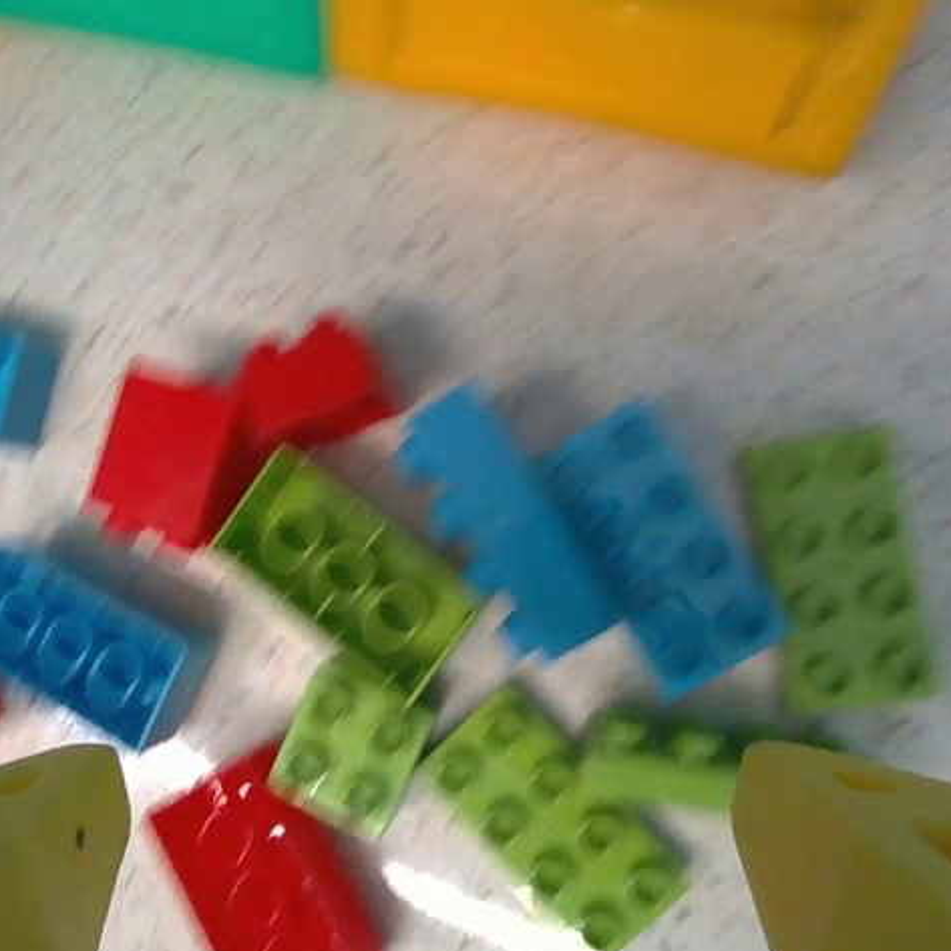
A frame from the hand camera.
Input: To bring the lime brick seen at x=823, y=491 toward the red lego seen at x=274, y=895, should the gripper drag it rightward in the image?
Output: no
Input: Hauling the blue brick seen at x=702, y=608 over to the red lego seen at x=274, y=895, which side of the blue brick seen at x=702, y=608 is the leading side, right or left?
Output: left
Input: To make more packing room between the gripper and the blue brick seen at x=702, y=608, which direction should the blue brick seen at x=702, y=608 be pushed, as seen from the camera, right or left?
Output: right
